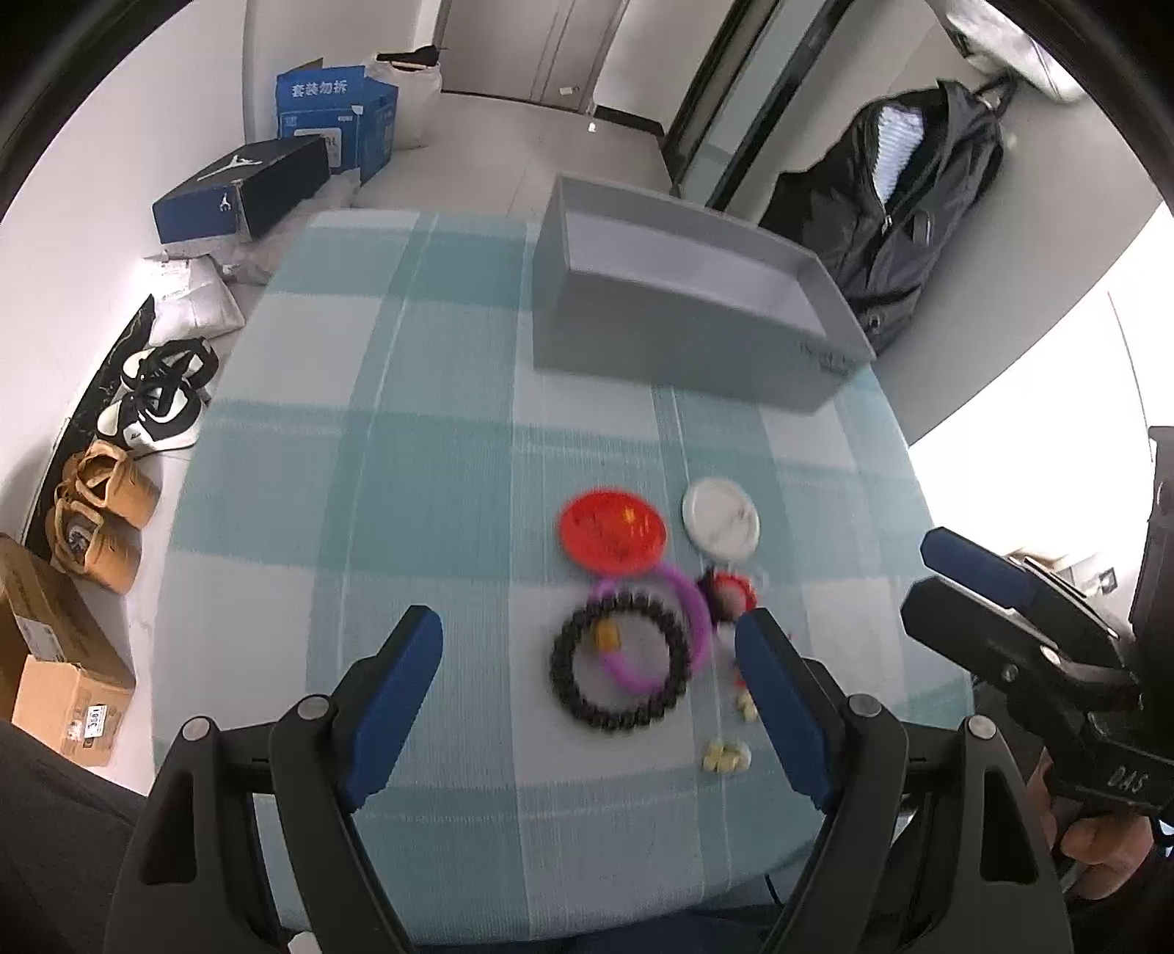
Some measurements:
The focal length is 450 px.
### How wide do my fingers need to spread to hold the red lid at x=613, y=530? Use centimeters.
Around 4.5 centimeters, I'd say.

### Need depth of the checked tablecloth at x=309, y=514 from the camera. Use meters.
Somewhere near 0.152 meters.

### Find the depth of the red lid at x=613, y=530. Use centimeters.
It's about 18.1 centimeters away.

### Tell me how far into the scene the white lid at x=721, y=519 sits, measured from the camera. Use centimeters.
20.6 centimeters.

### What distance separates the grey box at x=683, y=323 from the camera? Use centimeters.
19.0 centimeters.

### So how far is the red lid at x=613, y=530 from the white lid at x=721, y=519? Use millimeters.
Roughly 58 millimeters.

